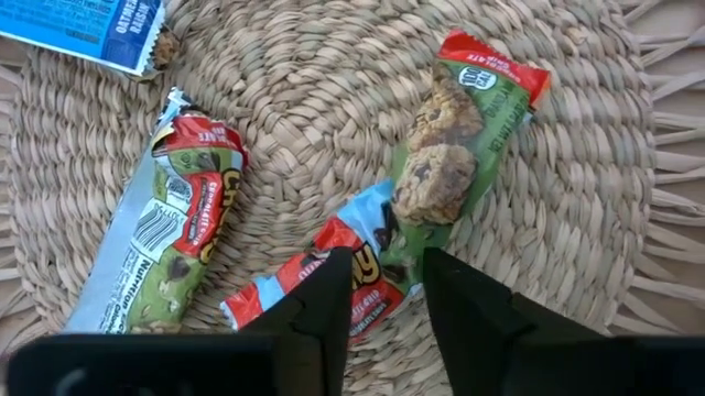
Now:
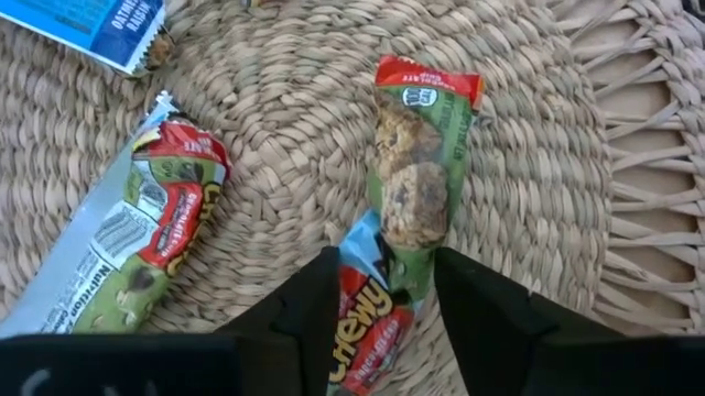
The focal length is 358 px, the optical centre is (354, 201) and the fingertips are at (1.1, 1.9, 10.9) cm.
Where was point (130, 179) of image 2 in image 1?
[157, 177]
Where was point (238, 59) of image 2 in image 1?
[241, 46]
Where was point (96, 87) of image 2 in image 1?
[115, 95]
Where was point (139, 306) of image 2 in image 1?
[180, 293]
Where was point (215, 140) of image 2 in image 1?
[229, 128]
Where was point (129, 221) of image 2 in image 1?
[161, 217]
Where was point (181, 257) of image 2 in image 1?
[211, 244]
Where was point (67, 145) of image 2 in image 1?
[99, 154]
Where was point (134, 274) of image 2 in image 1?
[172, 264]
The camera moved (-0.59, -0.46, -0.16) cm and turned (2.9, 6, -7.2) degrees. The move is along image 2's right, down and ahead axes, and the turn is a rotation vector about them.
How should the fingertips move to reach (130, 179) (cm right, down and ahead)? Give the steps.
In image 1: (157, 177)
Lens distortion: small
Without the rotation = (157, 177) rotated by (-2.9, -6, 7.2) degrees = (110, 166)
Parallax in x = 110 − 130 = -20 px
Pixels from centre = 110 − 354 = -244 px
Depth = (focal length × move right − pixels from centre × move ahead) ÷ parallax = (358 × (-0.59) − (-244) × (-0.16)) ÷ (-20) = (-211.22 − 39.04) ÷ (-20) = -250.26 ÷ (-20) = 12.5 cm
Right of the camera = (x − centre x) × depth ÷ focal length = (130 − 354) × 12.5 ÷ 358 = -7.8 cm
Down from the camera = (y − centre y) × depth ÷ focal length = (179 − 201) × 12.5 ÷ 358 = -0.8 cm
From the fingertips = (right, down, depth) − fingertips = (-7.8, -0.8, 12.5) − (1.1, 1.9, 10.9) = (-8.9, -2.7, 1.6) cm
Would closing now pinch that exact spot? no
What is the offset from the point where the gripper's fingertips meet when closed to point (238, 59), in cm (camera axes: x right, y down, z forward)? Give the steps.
In image 1: (241, 46)
Lens distortion: small
Without the rotation = (241, 46) rotated by (-2.9, -6, 7.2) degrees = (221, 47)
Parallax in x = 221 − 238 = -17 px
Pixels from centre = 221 − 354 = -133 px
Depth = (focal length × move right − pixels from centre × move ahead) ÷ parallax = (358 × (-0.59) − (-133) × (-0.16)) ÷ (-17) = (-211.22 − 21.28) ÷ (-17) = -232.5 ÷ (-17) = 13.7 cm
Right of the camera = (x − centre x) × depth ÷ focal length = (238 − 354) × 13.7 ÷ 358 = -4.4 cm
Down from the camera = (y − centre y) × depth ÷ focal length = (59 − 201) × 13.7 ÷ 358 = -5.4 cm
From the fingertips = (right, down, depth) − fingertips = (-4.4, -5.4, 13.7) − (1.1, 1.9, 10.9) = (-5.5, -7.3, 2.8) cm
Would closing now pinch that exact spot? no
